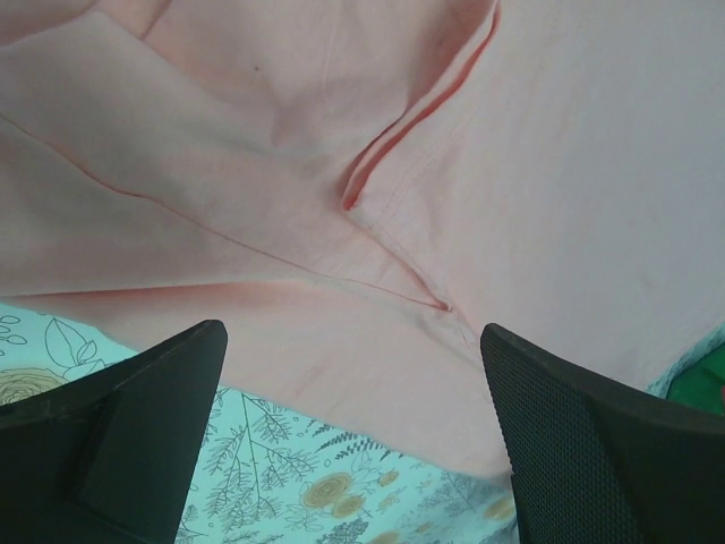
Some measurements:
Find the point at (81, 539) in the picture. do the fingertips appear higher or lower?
higher
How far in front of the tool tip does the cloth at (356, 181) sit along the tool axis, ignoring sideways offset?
73 millimetres
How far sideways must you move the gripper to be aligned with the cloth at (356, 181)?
right: 2 millimetres
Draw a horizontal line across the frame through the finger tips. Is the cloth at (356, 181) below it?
no
